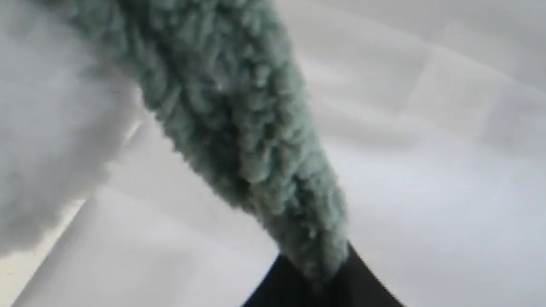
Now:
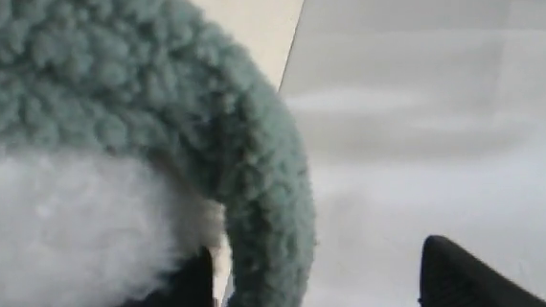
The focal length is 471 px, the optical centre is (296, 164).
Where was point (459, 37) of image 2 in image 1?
[391, 37]
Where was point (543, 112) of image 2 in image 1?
[440, 127]
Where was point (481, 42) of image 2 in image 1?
[409, 48]
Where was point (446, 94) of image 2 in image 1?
[365, 84]
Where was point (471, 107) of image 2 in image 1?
[383, 104]
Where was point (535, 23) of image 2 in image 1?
[458, 47]
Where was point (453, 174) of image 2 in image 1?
[349, 158]
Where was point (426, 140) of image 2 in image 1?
[335, 121]
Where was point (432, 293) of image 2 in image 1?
on the gripper
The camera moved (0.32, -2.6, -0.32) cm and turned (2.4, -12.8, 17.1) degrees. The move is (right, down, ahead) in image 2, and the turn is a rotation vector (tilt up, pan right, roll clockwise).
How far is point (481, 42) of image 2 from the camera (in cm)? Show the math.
In image 1: (409, 48)
Lens distortion: small
Without the rotation = (409, 48) rotated by (-2.4, 12.8, -17.1) degrees = (485, 15)
Shift in y = 15 - 42 = -27 px
Pixels from centre = 15 - 164 = -149 px
Depth = (focal length * move down - pixels from centre * move ahead) / shift = (471 * (-2.6) - (-149) * (-0.32)) / (-27) = (-1224.6 - 47.68) / (-27) = -1272.28 / (-27) = 47.1 cm
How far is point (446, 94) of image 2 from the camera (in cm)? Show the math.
In image 1: (365, 84)
Lens distortion: small
Without the rotation = (365, 84) rotated by (-2.4, 12.8, -17.1) degrees = (450, 67)
Shift in y = 67 - 94 = -27 px
Pixels from centre = 67 - 164 = -97 px
Depth = (focal length * move down - pixels from centre * move ahead) / shift = (471 * (-2.6) - (-97) * (-0.32)) / (-27) = (-1224.6 - 31.04) / (-27) = -1255.64 / (-27) = 46.5 cm
